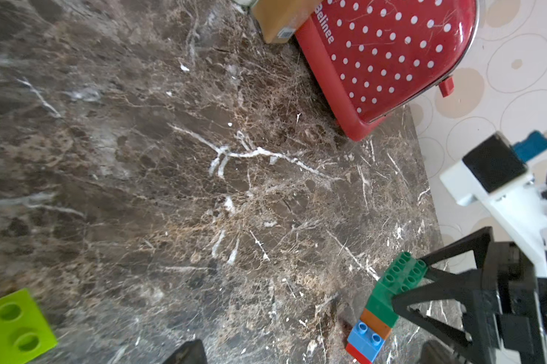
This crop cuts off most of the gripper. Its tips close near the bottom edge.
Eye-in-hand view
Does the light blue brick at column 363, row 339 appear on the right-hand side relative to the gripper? Yes
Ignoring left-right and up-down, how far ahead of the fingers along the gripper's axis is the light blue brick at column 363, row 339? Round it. 12 centimeters
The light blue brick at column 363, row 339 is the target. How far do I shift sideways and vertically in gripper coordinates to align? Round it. Right by 6 centimeters, down by 15 centimeters
